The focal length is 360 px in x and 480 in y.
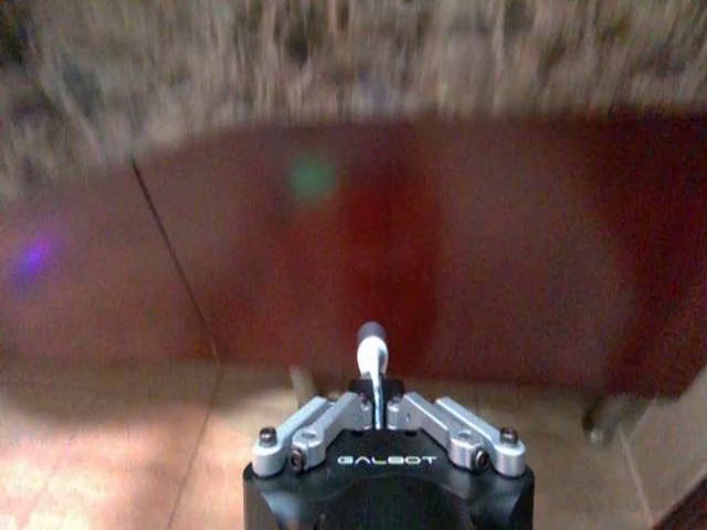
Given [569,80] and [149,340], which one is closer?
[569,80]

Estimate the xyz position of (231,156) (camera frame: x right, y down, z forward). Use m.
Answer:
(-0.144, -0.101, 0.417)

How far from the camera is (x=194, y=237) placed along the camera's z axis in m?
0.495

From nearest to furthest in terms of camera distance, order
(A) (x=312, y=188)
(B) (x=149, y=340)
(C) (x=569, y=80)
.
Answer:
1. (C) (x=569, y=80)
2. (A) (x=312, y=188)
3. (B) (x=149, y=340)

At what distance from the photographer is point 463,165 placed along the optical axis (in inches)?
15.20

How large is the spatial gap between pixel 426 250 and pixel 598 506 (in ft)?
1.740

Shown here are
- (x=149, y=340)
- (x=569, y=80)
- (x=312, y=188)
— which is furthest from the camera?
(x=149, y=340)

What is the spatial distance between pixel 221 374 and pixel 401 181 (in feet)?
2.246

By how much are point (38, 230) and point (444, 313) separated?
23.48 inches

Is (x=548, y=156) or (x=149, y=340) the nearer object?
(x=548, y=156)

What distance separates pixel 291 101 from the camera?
0.327 metres

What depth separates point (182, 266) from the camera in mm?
530

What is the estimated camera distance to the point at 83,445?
0.834 m

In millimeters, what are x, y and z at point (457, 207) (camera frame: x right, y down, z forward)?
(119, -57, 416)

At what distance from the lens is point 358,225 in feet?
1.474

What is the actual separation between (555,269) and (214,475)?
718mm

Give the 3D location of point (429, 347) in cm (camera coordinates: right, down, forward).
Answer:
(11.5, 8.7, 55.9)

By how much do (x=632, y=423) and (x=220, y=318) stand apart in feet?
2.540

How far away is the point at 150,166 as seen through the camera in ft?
1.441

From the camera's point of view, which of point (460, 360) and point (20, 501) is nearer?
point (460, 360)

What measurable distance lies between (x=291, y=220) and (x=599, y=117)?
34.2cm

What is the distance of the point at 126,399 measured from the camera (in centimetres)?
89.0

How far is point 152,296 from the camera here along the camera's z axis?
1.887ft
